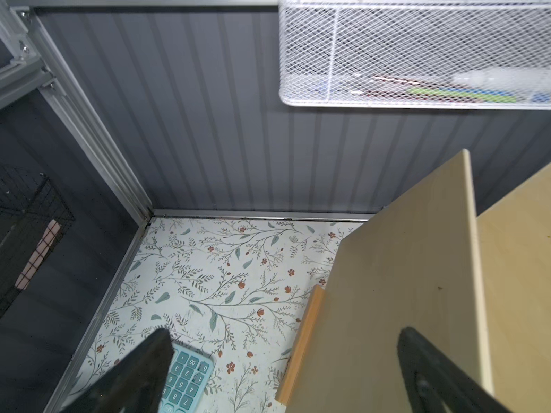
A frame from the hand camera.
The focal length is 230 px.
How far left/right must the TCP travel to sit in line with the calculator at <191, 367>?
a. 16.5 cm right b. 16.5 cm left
b.
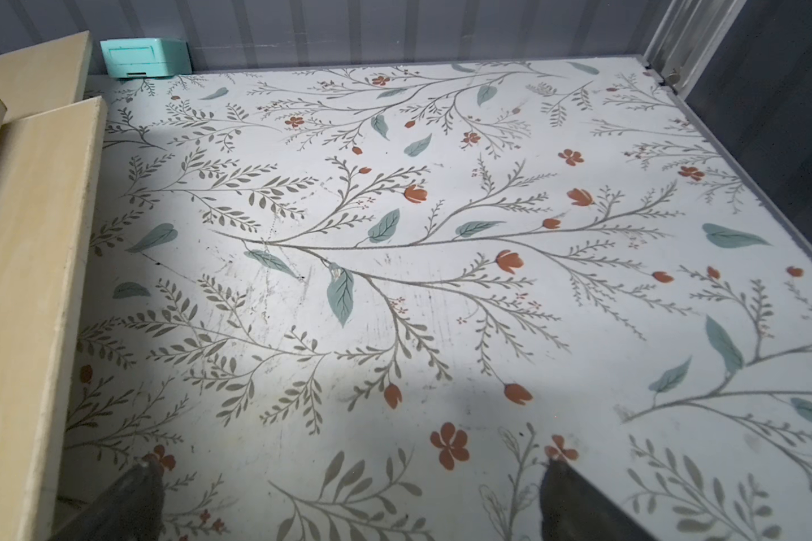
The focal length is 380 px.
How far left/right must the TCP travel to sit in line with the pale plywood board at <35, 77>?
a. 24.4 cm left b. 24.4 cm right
a.
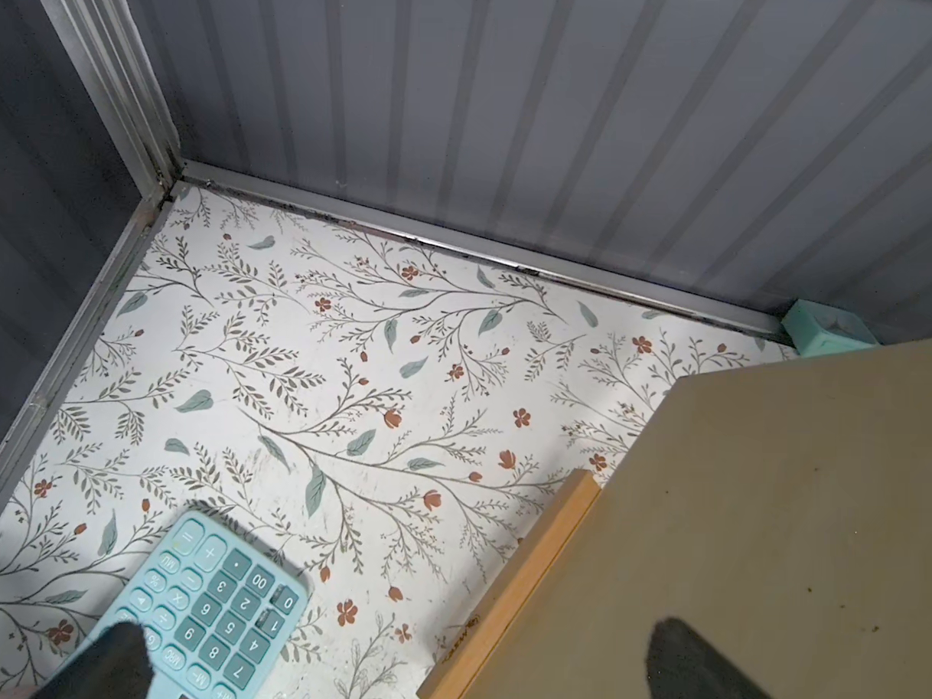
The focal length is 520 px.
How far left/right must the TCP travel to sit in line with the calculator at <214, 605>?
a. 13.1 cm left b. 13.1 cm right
a.
